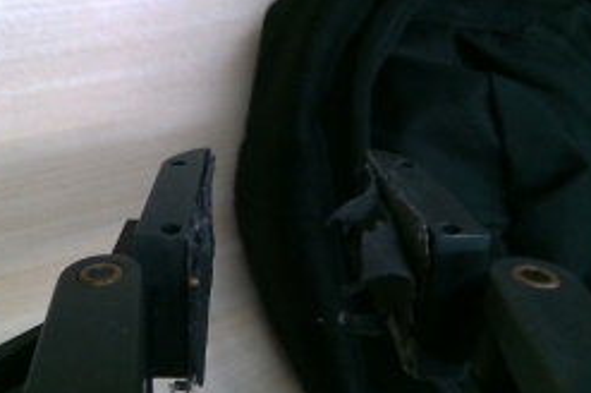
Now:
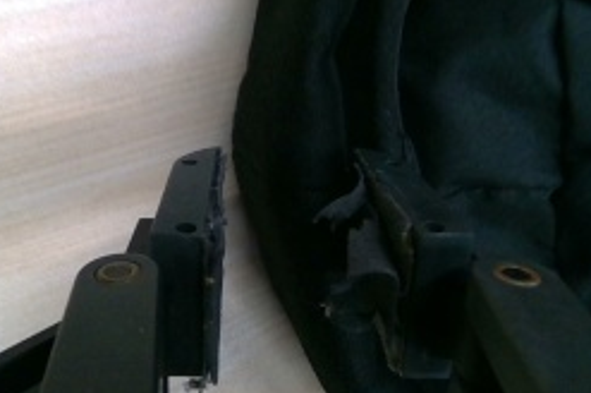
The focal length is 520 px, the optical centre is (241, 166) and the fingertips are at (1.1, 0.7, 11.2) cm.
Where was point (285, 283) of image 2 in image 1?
[283, 307]
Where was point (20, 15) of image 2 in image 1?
[57, 91]
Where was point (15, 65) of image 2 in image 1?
[51, 131]
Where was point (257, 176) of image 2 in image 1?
[258, 213]
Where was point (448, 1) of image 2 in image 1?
[404, 78]
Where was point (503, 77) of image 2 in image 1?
[453, 135]
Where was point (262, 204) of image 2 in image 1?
[263, 236]
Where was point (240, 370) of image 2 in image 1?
out of view
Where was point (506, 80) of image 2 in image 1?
[455, 137]
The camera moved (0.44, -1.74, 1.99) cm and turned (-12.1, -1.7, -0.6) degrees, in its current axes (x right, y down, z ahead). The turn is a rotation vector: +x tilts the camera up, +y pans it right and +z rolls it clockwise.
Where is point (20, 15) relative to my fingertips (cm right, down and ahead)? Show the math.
In image 1: (57, 91)
Lens distortion: small
Without the rotation = (57, 91) rotated by (12.1, 1.7, 0.6) degrees = (66, -27)
Shift in x = 66 − 20 = 46 px
Pixels from centre = 66 − 241 = -175 px
Depth = (focal length × move right − pixels from centre × move ahead) ÷ shift = (520 × 0.44 − (-175) × 1.99) ÷ 46 = (228.8 − (-348.25)) ÷ 46 = 577.05 ÷ 46 = 12.5 cm
Right of the camera = (x − centre x) × depth ÷ focal length = (20 − 241) × 12.5 ÷ 520 = -5.3 cm
Down from the camera = (y − centre y) × depth ÷ focal length = (15 − 166) × 12.5 ÷ 520 = -3.6 cm
Offset = (right, down, depth) − fingertips = (-5.3, -3.6, 12.5) − (1.1, 0.7, 11.2) = (-6.4, -4.3, 1.3) cm
Between the fingers? no
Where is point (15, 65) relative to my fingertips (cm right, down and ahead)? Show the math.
In image 1: (51, 131)
Lens distortion: small
Without the rotation = (51, 131) rotated by (12.1, 1.7, 0.6) degrees = (63, 16)
Shift in y = 16 − 65 = -49 px
Pixels from centre = 16 − 166 = -150 px
Depth = (focal length × move down − pixels from centre × move ahead) ÷ shift = (520 × (-1.74) − (-150) × 1.99) ÷ (-49) = (-904.8 − (-298.5)) ÷ (-49) = -606.3 ÷ (-49) = 12.4 cm
Right of the camera = (x − centre x) × depth ÷ focal length = (15 − 241) × 12.4 ÷ 520 = -5.4 cm
Down from the camera = (y − centre y) × depth ÷ focal length = (65 − 166) × 12.4 ÷ 520 = -2.4 cm
Offset = (right, down, depth) − fingertips = (-5.4, -2.4, 12.4) − (1.1, 0.7, 11.2) = (-6.5, -3.1, 1.2) cm
Between the fingers? no
